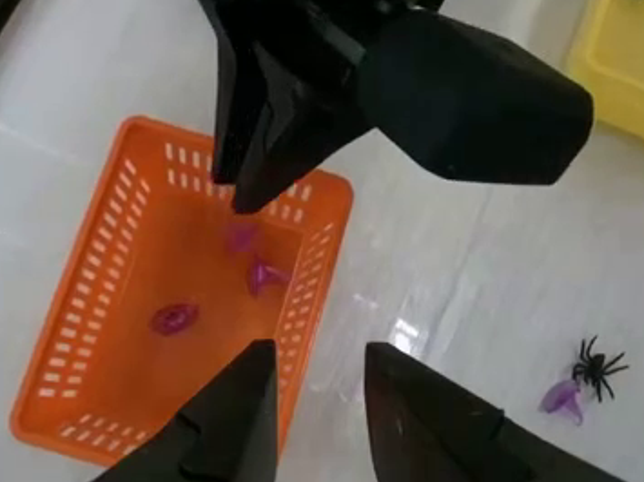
| the black spider seen at (594,368) L/R of the gripper | right |
| hand lateral shift for the orange basket seen at (113,374) | left: 9 cm |
| Image vertical correction to aim the jaws at the black spider seen at (594,368) | down |
| forward gap from the jaw tips along the approach axis to the black spider seen at (594,368) | 18 cm |
| Vertical direction from the tool axis to the orange basket seen at (113,374) in wrist view | down |
